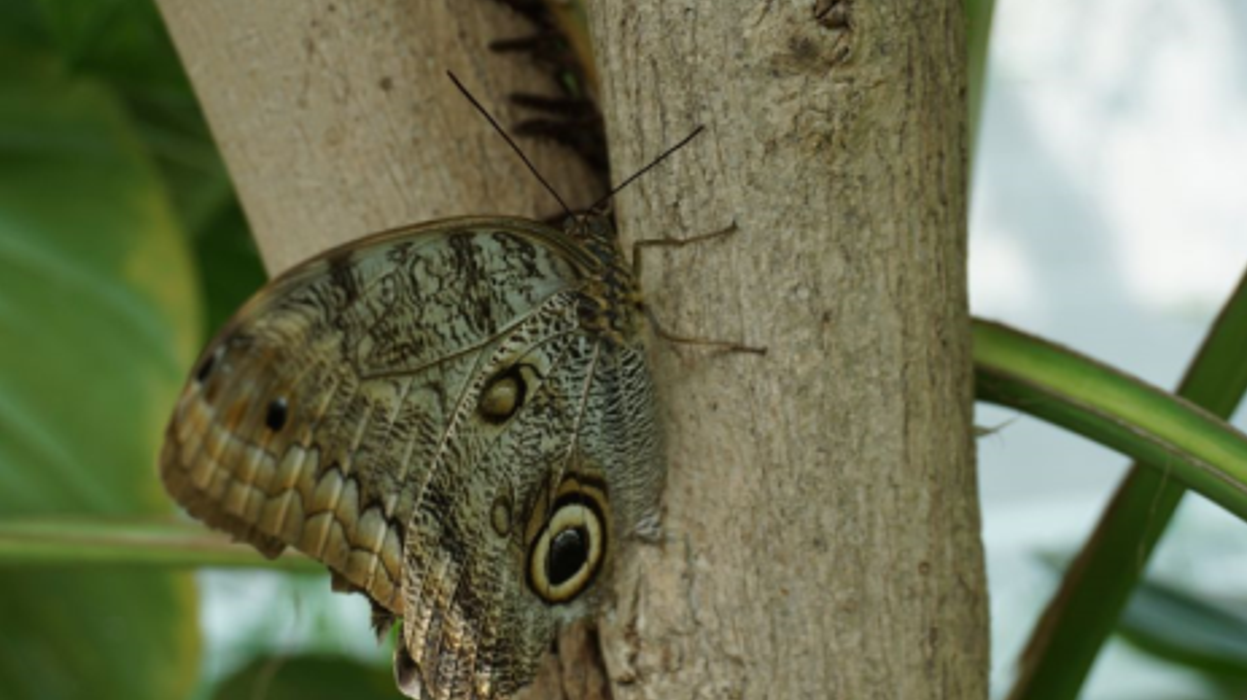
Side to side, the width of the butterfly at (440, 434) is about 0.080 metres.
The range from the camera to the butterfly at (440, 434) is 0.313 metres.
